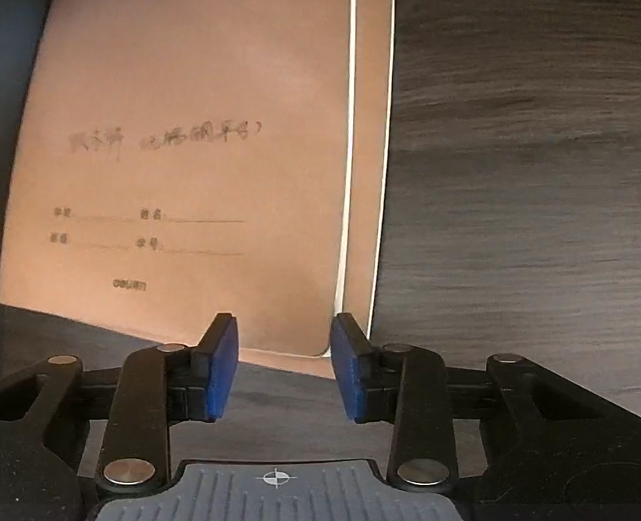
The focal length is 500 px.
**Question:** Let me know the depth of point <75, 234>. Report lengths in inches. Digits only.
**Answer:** 8.5

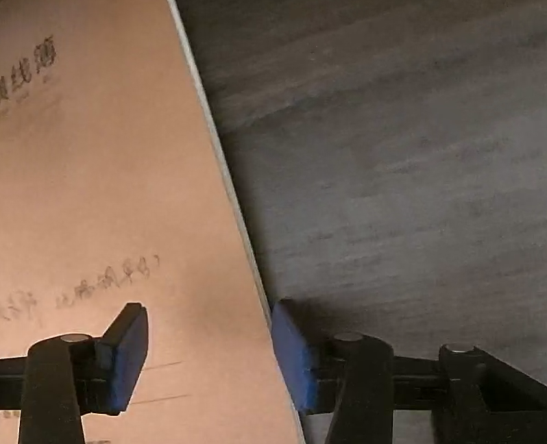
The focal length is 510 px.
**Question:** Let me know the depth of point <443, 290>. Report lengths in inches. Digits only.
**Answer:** 5.1

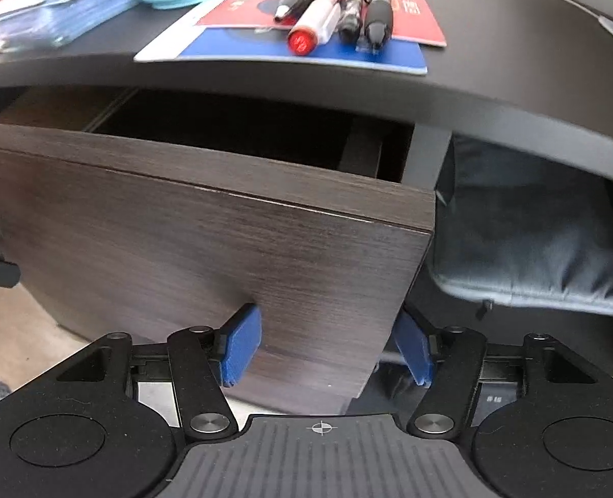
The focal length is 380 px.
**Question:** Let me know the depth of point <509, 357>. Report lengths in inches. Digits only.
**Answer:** 3.0

